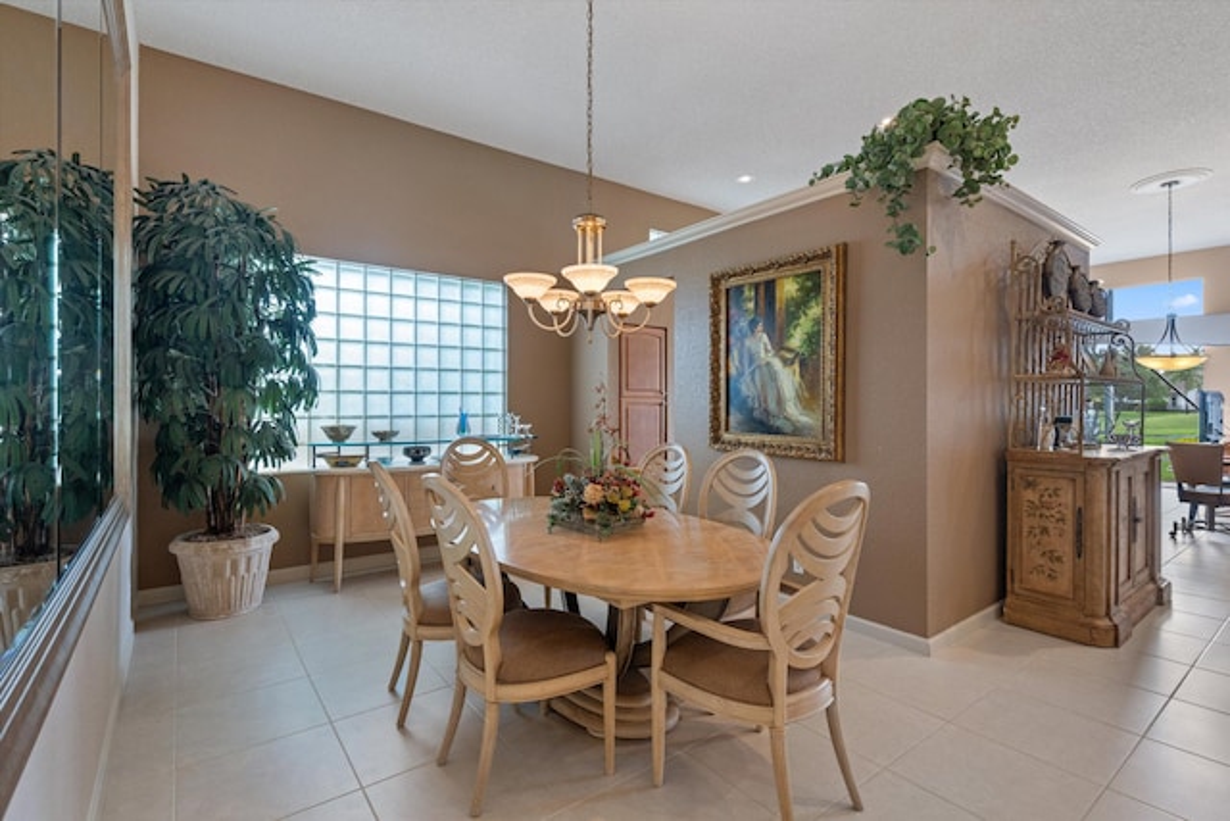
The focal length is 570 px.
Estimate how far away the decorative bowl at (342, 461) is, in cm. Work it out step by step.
Edges: (319, 457), (364, 459)
Real size ≈ 30.2 cm
Size in pixels = √((364 - 319)² + (459 - 457)²) = 45 px
Depth = focal length · real size / size in pixels = 570 · 30.2 / 45 = 382.5 cm
